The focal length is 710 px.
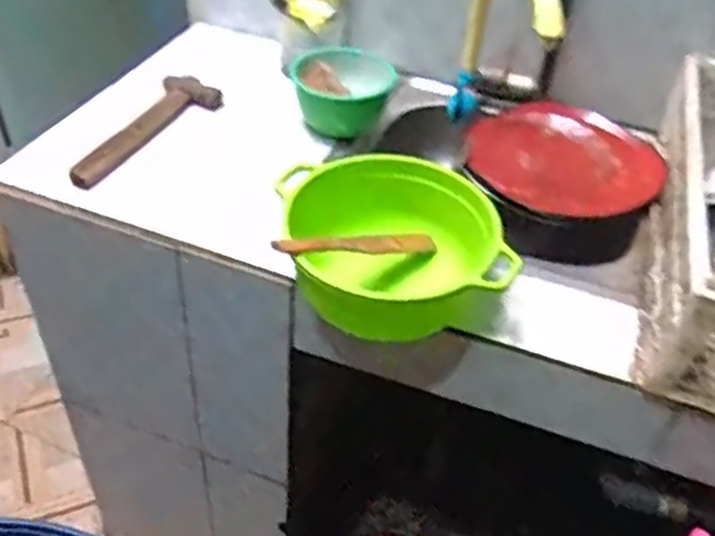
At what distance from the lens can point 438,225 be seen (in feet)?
2.424

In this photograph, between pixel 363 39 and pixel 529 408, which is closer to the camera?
pixel 529 408

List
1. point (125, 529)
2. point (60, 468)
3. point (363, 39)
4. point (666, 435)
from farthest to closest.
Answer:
point (60, 468), point (125, 529), point (363, 39), point (666, 435)

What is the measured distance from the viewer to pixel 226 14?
3.757ft

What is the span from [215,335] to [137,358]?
14.5 centimetres

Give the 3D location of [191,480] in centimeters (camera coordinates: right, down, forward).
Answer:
(-27.1, 34.8, 115.5)

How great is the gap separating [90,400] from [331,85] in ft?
2.021

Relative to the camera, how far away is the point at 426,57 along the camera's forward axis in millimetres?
1048

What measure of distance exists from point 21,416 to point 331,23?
1.174 meters

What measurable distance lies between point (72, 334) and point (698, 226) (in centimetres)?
82.7

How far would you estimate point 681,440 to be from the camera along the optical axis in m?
0.681

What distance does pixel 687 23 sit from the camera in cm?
89.7

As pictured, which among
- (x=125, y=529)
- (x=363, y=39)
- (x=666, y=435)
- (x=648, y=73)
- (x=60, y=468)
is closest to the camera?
(x=666, y=435)

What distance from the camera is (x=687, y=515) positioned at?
2.554ft

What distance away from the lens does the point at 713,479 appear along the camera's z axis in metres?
0.708

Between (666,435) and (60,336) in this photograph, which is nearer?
(666,435)

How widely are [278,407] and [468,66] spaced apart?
0.552 metres

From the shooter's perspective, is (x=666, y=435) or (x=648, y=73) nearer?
(x=666, y=435)

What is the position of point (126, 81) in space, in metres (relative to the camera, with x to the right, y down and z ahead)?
(-0.325, -0.262, 0.991)

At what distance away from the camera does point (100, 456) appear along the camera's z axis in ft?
3.881

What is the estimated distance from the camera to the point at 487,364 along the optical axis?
2.379 ft

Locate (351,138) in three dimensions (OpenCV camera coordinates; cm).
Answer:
(-0.8, -17.6, 95.7)

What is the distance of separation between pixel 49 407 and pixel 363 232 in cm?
123.2
